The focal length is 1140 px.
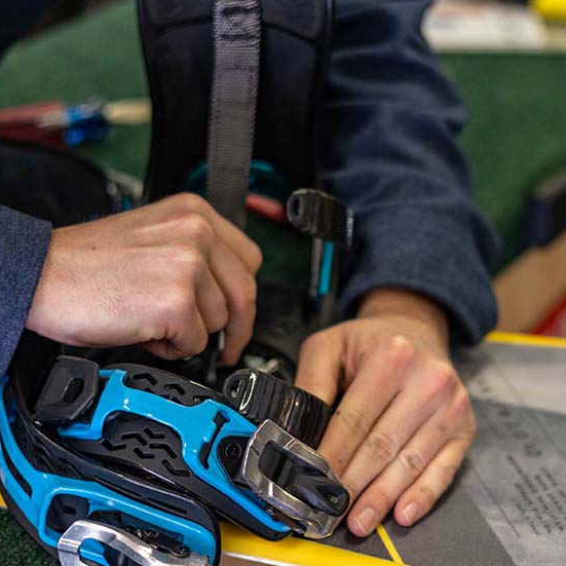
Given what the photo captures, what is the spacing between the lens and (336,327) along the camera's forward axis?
0.66 metres

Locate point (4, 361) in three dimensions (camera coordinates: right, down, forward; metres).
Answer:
(-0.14, 0.04, 0.55)

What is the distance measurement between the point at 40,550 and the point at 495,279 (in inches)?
20.4

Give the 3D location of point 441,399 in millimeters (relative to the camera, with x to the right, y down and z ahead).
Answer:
(87, 64, 629)

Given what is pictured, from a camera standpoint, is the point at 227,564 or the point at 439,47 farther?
the point at 439,47

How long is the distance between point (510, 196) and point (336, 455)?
44 cm

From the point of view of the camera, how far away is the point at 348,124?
2.66 ft

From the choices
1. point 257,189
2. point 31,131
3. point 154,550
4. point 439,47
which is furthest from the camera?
point 439,47

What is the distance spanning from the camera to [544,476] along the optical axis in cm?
63

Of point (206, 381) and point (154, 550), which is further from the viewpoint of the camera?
point (206, 381)

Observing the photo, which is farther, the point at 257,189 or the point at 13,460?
the point at 257,189

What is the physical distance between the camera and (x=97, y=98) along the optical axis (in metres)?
1.08

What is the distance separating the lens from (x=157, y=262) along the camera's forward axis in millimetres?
568

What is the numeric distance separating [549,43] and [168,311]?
811mm

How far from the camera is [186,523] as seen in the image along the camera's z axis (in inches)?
20.2

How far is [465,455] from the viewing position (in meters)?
0.64

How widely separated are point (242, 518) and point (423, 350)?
17 cm

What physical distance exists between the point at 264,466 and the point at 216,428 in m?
0.03

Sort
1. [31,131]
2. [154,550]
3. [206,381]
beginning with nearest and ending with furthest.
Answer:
[154,550], [206,381], [31,131]

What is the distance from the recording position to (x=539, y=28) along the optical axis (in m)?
1.28

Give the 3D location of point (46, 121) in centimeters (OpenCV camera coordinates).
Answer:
(-20, -14, 98)

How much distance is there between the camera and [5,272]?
54 cm

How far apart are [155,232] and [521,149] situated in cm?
54
